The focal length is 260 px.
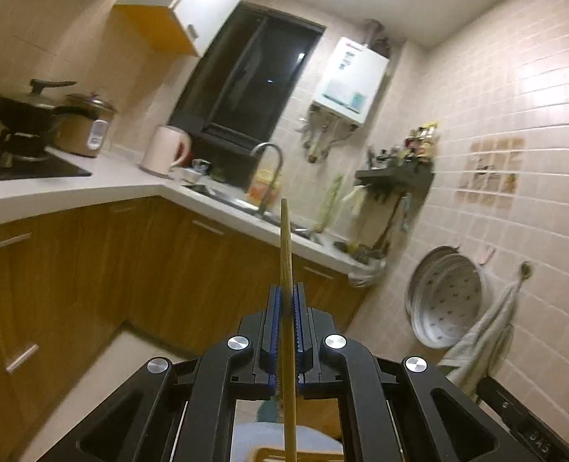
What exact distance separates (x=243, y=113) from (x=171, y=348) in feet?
4.816

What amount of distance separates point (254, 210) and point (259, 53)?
1.114 meters

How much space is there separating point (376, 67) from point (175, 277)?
1.651 meters

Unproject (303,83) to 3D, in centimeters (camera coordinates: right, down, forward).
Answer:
(12.0, -94.5, 146.2)

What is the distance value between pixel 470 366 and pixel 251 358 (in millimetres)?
561

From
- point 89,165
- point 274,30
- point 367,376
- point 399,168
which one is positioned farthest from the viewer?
point 274,30

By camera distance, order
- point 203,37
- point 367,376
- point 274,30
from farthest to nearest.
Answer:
point 274,30, point 203,37, point 367,376

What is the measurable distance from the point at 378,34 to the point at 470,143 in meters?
1.228

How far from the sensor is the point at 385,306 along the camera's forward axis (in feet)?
3.090

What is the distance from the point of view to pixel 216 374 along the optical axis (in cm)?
6.3

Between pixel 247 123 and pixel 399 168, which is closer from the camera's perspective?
pixel 399 168

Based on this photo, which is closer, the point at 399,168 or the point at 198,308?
the point at 399,168

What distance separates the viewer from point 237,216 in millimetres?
1035

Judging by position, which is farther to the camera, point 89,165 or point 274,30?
point 274,30

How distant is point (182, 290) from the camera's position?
1.079 m

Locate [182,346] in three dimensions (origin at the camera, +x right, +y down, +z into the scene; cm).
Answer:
(-52.4, 59.0, 114.8)

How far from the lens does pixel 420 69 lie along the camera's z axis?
1294 millimetres

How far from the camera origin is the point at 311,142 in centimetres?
151.9

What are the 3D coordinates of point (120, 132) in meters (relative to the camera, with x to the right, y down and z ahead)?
(-0.974, -0.578, 1.225)

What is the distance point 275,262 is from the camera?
3.500 feet

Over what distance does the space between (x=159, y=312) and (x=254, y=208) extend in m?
0.758

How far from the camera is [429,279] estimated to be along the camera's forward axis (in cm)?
68.2

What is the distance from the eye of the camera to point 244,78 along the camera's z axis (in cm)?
149.7
